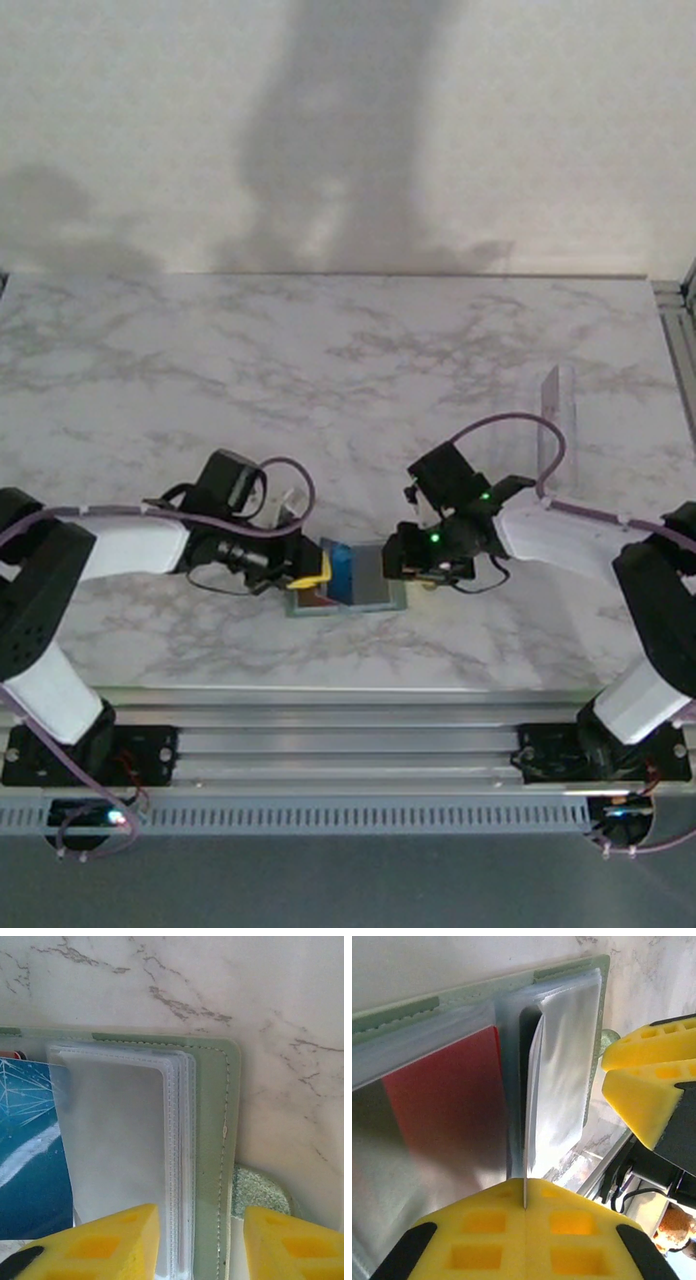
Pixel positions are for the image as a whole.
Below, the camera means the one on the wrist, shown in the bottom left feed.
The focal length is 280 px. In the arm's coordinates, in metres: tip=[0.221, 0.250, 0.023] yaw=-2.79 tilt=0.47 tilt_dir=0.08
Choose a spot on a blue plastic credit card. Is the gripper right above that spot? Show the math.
Blue plastic credit card: pixel (14, 1152)
Spot straight below the gripper: (210, 1207)
Error right in the picture ≈ -0.080 m
Error up in the picture ≈ 0.011 m
Picture right, in the arm's axes = (cos(yaw), sin(yaw)) = (cos(-2.79), sin(-2.79)) = (-0.939, -0.344)
Picture up, in the arm's axes = (-sin(yaw), cos(yaw)) = (0.344, -0.939)
Move = error right · picture right + error up · picture up = -0.080 · (-0.939, -0.344) + 0.011 · (0.344, -0.939) = (0.079, 0.017) m
Target = tip + move = (0.221, 0.250) + (0.079, 0.017) = (0.300, 0.267) m
Distance to move = √(0.079² + 0.017²) = 0.081 m
Lined up (within 0.02 m)? 0.081 ≥ 0.02, so no
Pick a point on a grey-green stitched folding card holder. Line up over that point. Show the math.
Grey-green stitched folding card holder: pixel (213, 1144)
Spot straight below the gripper: (210, 1207)
Error right in the picture ≈ 0.000 m
Error up in the picture ≈ 0.023 m
Picture right, in the arm's axes = (cos(yaw), sin(yaw)) = (cos(-2.79), sin(-2.79)) = (-0.939, -0.344)
Picture up, in the arm's axes = (-sin(yaw), cos(yaw)) = (0.344, -0.939)
Move = error right · picture right + error up · picture up = 0.000 · (-0.939, -0.344) + 0.023 · (0.344, -0.939) = (0.008, -0.022) m
Target = tip + move = (0.221, 0.250) + (0.008, -0.022) = (0.229, 0.228) m
Distance to move = √(0.008² + (-0.022)²) = 0.023 m
Lined up before the move (within 0.02 m)? 0.023 ≥ 0.02, so no
